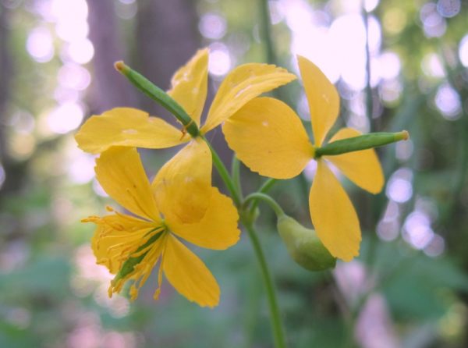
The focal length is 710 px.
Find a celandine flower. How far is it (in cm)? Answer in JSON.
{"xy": [189, 100], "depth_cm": 9.7}
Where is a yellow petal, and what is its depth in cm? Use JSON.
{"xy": [126, 131], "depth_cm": 9.1}
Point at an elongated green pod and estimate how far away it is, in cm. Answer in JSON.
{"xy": [304, 245], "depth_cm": 9.0}
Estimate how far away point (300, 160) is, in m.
0.09
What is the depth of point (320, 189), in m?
0.09
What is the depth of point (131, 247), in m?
0.09
